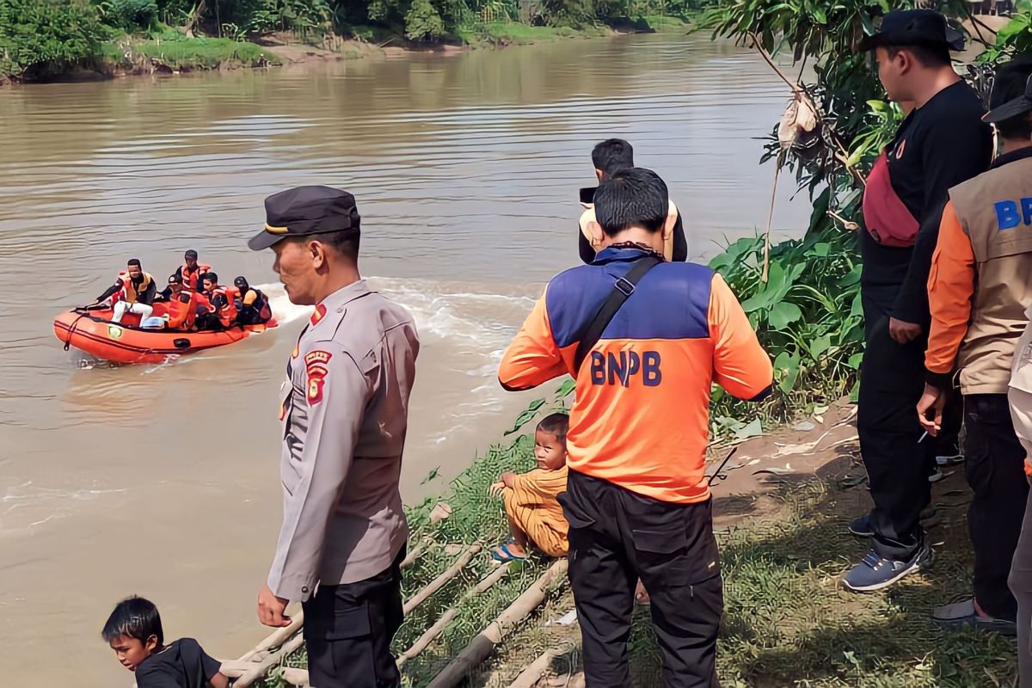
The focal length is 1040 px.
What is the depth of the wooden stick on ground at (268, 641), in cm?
441.8
